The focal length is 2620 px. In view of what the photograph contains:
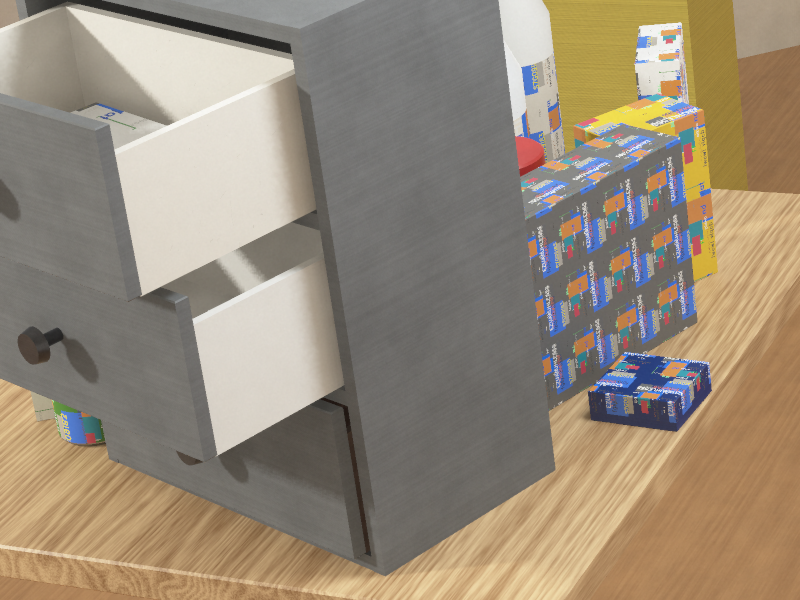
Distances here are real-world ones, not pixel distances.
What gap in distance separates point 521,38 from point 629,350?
374mm

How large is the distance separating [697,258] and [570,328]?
0.226m

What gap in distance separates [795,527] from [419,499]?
163.8cm

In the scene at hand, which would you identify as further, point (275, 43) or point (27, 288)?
point (275, 43)

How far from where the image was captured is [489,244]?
6.293ft

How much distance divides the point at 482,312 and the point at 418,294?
7.2 centimetres

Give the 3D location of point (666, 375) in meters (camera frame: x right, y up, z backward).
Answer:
(0.213, -0.060, -2.089)

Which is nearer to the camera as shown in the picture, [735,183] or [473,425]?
[473,425]

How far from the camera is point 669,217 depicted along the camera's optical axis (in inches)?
85.40

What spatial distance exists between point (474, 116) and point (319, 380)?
0.721 ft

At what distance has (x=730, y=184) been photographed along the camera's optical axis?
4.229 metres

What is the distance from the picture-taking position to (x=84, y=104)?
2009 millimetres

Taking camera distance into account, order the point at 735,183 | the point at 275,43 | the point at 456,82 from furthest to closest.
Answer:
the point at 735,183, the point at 275,43, the point at 456,82

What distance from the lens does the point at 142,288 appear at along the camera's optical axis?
1.721 m

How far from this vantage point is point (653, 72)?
7.620ft

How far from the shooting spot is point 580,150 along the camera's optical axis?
7.079 ft

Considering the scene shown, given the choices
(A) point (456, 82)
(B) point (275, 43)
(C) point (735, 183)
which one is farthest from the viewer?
(C) point (735, 183)

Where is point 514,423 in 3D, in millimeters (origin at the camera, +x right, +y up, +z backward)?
(87, -94, -1983)

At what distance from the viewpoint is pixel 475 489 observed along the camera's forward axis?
1.968m

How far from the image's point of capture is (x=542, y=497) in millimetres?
1994

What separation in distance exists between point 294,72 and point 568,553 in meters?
0.416

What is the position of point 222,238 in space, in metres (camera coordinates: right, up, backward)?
(-0.119, 0.041, -1.761)

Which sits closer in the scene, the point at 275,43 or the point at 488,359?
the point at 488,359
